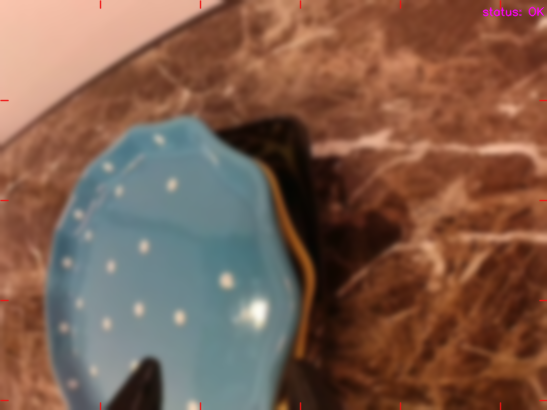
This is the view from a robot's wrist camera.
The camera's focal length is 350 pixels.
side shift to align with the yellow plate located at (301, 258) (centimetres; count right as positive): 2.9
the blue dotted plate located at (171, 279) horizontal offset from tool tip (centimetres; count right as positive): -2.7
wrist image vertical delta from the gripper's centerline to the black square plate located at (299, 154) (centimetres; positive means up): 3.3
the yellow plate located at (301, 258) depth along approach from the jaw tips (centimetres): 4.6
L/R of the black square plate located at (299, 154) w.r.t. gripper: right
